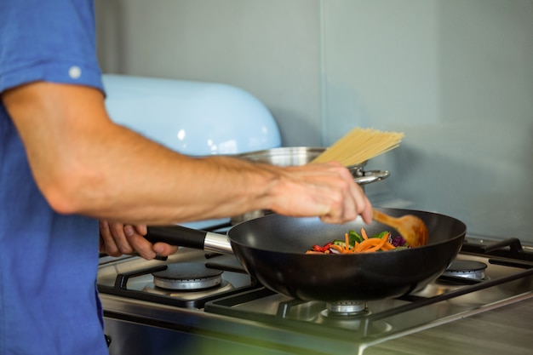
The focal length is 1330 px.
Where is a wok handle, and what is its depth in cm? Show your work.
Position in the image: (189, 238)
Endpoints: (148, 231), (231, 245)
Size in the image = sqrt((231 - 148)**2 + (245 - 231)**2) = 84 px
Physical size ~ 11.2 cm
Depth = focal length * physical size / size in the image = 1330 * 11.2 / 84 = 177.3 cm
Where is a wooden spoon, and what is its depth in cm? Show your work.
Position in the image: (405, 227)
Endpoints: (372, 211), (426, 237)
Size in the image = sqrt((426 - 372)**2 + (237 - 211)**2) = 60 px
Physical size ~ 8.3 cm
Depth = focal length * physical size / size in the image = 1330 * 8.3 / 60 = 184.0 cm
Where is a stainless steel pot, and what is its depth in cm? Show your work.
Position in the image: (302, 160)
Endpoints: (236, 157), (386, 170)
Size in the image = sqrt((386 - 236)**2 + (170 - 157)**2) = 151 px
Physical size ~ 25.2 cm
Depth = focal length * physical size / size in the image = 1330 * 25.2 / 151 = 222.0 cm
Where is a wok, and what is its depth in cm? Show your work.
Position in the image: (328, 272)
Endpoints: (146, 237), (448, 262)
Size in the image = sqrt((448 - 146)**2 + (262 - 237)**2) = 303 px
Physical size ~ 37.0 cm
Depth = focal length * physical size / size in the image = 1330 * 37.0 / 303 = 162.4 cm
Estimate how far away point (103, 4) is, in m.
2.793
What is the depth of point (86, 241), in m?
1.521
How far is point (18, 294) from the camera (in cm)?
147.0
